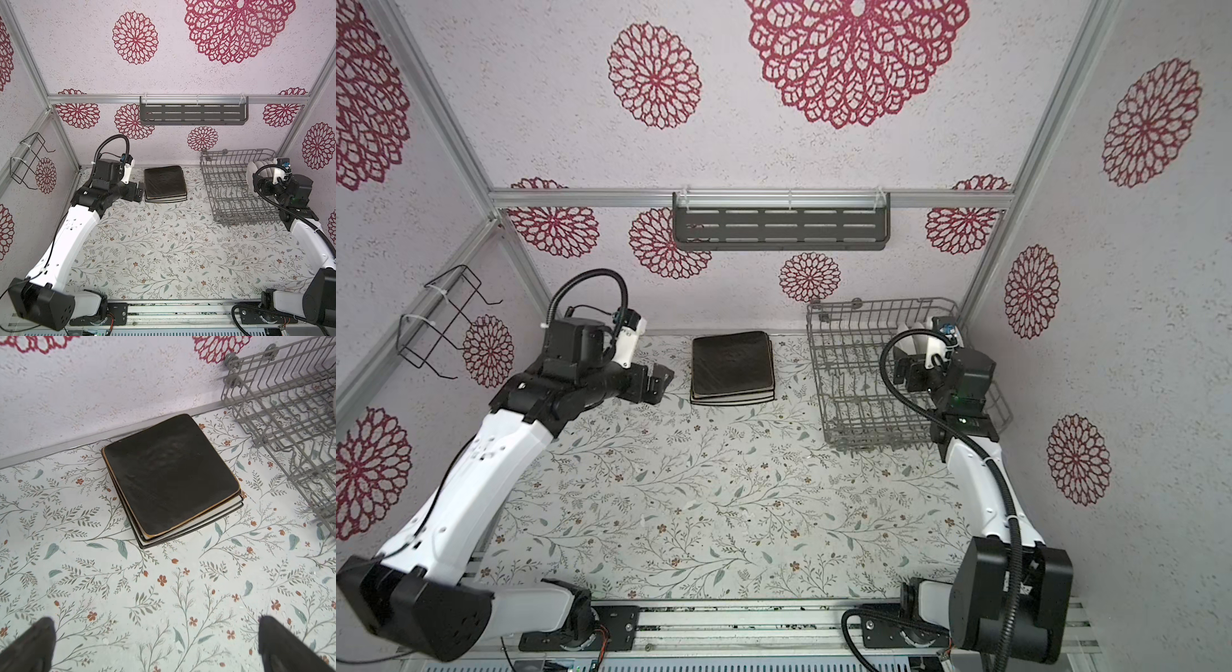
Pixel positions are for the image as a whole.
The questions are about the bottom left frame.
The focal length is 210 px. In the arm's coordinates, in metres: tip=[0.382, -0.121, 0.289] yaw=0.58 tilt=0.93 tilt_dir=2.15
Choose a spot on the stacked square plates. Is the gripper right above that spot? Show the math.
Stacked square plates: at (170, 476)
Going straight down, the gripper lands at: (156, 623)
Error right in the image ≈ 0.026 m
Error up in the image ≈ 0.234 m
Image right, in the arm's axes = (cos(yaw), sin(yaw)) = (cos(0.58), sin(0.58)) = (0.836, 0.548)
Image up, in the arm's axes = (-sin(yaw), cos(yaw)) = (-0.548, 0.836)
Move = error right × image right + error up × image up = 0.026 × (0.836, 0.548) + 0.234 × (-0.548, 0.836) = (-0.106, 0.210) m
Goal = tip + move = (0.382, -0.121) + (-0.106, 0.210) = (0.276, 0.089) m
Distance to move = √((-0.106)² + 0.210²) = 0.235 m
Lined up (within 0.02 m)? 0.235 ≥ 0.02, so no
